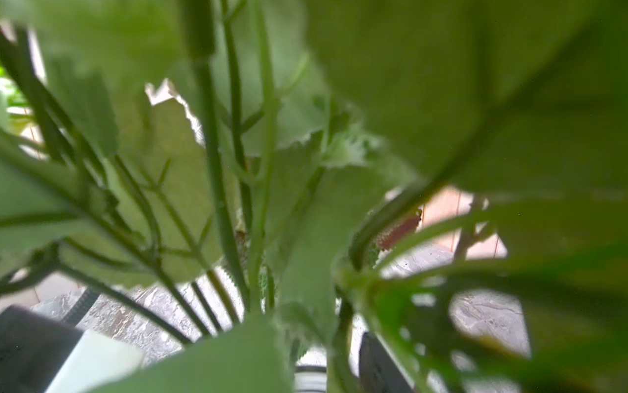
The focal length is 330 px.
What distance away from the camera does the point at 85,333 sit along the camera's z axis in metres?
0.101

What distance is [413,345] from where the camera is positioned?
0.095 meters

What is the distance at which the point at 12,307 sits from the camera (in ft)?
0.331

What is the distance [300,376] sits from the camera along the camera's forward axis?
83 millimetres

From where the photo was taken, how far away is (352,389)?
9.6 centimetres

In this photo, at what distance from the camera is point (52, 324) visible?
0.101 metres

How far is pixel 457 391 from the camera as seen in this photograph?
0.290 ft
